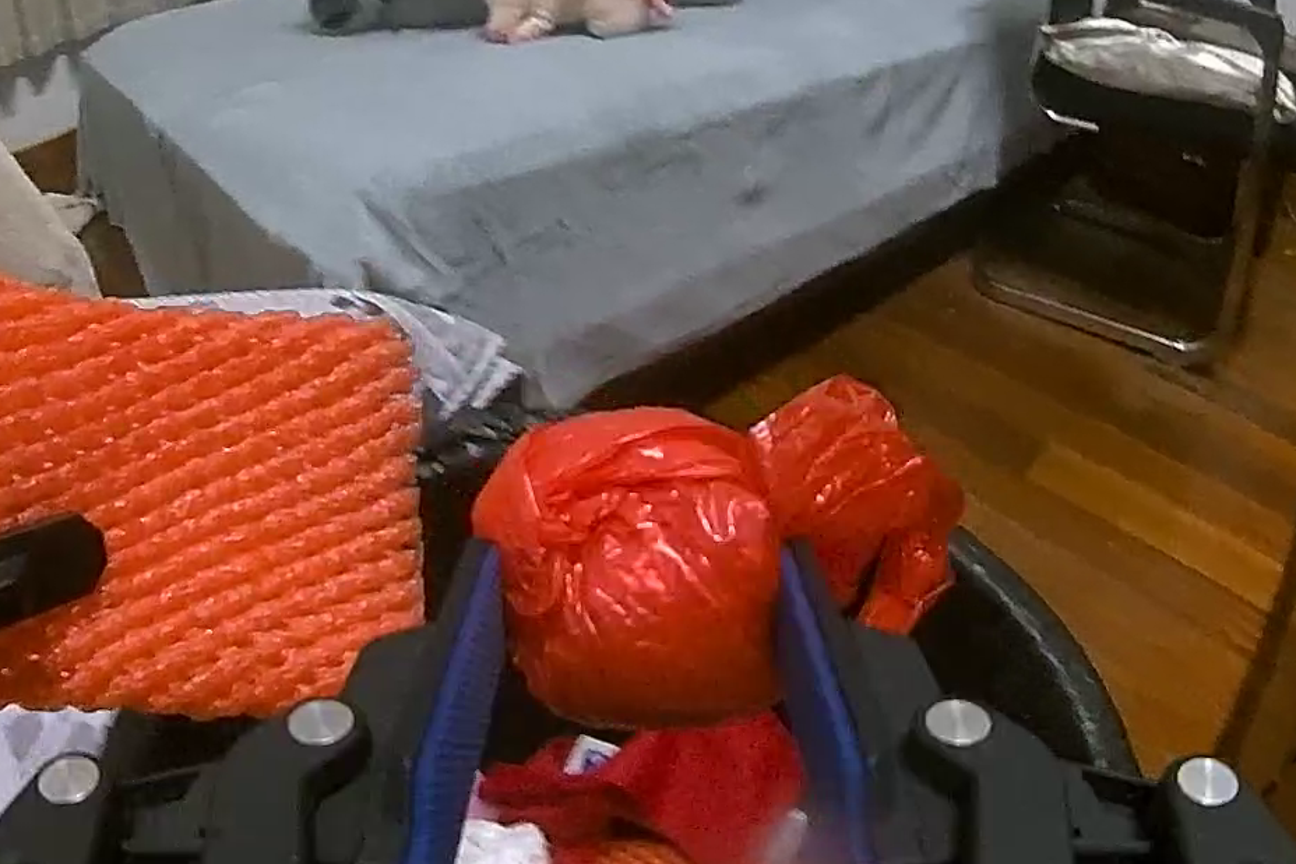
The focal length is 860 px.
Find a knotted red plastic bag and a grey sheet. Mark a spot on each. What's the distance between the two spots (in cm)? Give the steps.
Knotted red plastic bag: pixel (631, 526), depth ~ 11.6 cm
Grey sheet: pixel (601, 198), depth ~ 92.1 cm
Gap in the image plane ~ 19.8 cm
Depth gap = 92.1 - 11.6 = 80.5 cm
Distance = sqrt(gap in the image plane**2 + depth gap**2) = sqrt(19.8**2 + 80.5**2) = 82.9 cm
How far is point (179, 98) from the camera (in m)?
1.19
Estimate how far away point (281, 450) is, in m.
0.18
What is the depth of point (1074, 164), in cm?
180.4
